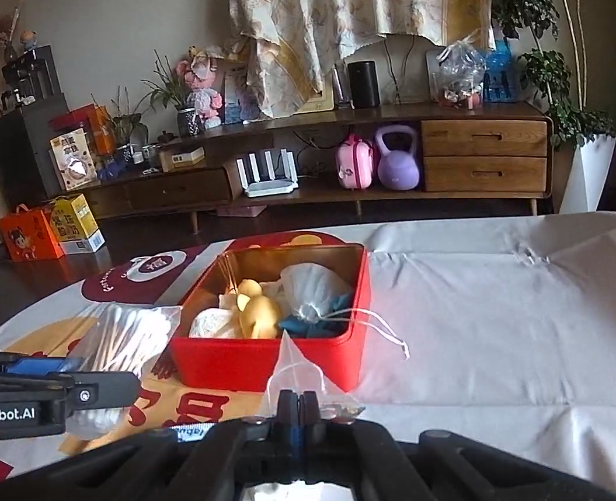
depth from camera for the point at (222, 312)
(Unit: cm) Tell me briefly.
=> 43.9 cm or so.
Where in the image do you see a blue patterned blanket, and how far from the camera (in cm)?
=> I can't answer that: there isn't a blue patterned blanket in the photo.
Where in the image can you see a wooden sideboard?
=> (483, 157)
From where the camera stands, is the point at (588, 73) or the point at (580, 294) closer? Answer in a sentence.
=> It's the point at (580, 294).
